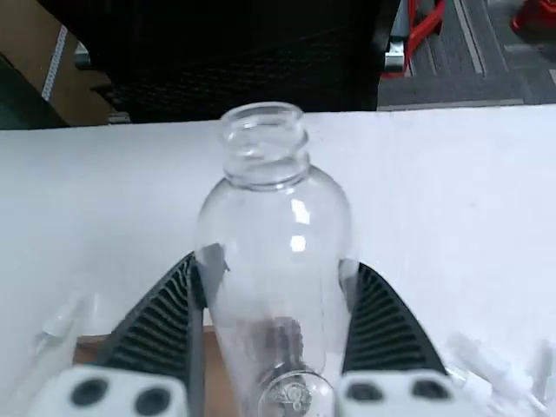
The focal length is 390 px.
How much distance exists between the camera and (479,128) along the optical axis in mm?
387

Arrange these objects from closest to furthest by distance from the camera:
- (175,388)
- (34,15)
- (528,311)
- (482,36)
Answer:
(175,388) < (528,311) < (34,15) < (482,36)

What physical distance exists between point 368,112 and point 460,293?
0.640 feet

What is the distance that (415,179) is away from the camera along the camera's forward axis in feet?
1.214

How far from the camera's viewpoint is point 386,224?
1.163ft

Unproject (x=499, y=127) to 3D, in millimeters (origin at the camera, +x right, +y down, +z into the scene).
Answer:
(210, -80, 386)

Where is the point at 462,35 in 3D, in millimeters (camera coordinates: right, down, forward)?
(650, -638, 1445)

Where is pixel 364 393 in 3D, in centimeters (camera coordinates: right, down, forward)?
(1.5, 3.4, 7.3)

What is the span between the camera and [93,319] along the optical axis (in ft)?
1.106

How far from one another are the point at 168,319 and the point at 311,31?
1.615 feet

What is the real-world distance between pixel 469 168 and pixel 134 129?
0.339 m

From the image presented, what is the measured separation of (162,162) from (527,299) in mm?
352

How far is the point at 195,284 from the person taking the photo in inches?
4.57

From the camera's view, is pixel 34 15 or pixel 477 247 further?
pixel 34 15

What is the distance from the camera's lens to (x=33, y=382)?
0.319m

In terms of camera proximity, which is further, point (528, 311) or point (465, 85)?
point (465, 85)

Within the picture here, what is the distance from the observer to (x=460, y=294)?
326mm

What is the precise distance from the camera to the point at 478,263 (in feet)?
1.100

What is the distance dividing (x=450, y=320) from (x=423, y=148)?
16.2cm

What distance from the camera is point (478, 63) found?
1.383 metres

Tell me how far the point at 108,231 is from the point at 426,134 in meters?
0.321

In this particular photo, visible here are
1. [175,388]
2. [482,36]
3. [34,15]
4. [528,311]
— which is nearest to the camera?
[175,388]

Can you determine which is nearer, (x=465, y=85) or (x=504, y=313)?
(x=504, y=313)
